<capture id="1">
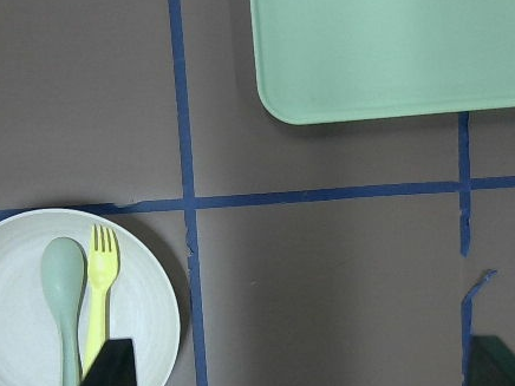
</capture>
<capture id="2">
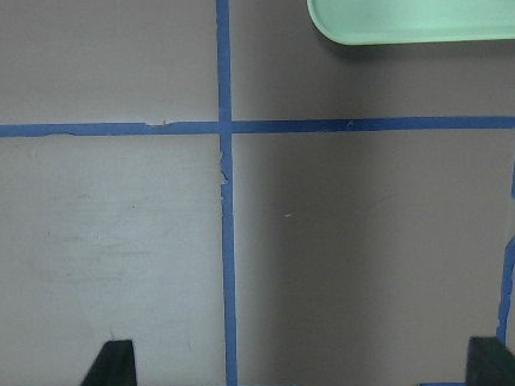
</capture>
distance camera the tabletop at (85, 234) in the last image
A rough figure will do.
About 47 centimeters.
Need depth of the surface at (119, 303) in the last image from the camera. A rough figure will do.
About 48 centimeters.
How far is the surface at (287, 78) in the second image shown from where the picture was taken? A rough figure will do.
About 44 centimeters.
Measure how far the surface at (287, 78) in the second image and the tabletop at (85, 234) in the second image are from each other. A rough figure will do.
About 21 centimeters.
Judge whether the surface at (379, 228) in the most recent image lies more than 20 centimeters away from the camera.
Yes.
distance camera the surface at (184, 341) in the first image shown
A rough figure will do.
About 49 centimeters.
